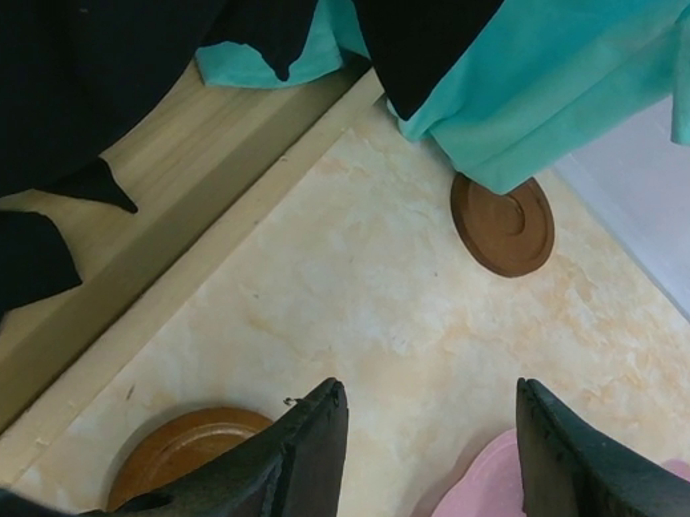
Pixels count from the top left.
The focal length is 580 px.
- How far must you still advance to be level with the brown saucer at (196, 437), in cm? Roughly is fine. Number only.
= 7
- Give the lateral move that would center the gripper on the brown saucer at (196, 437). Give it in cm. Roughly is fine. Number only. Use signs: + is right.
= -13
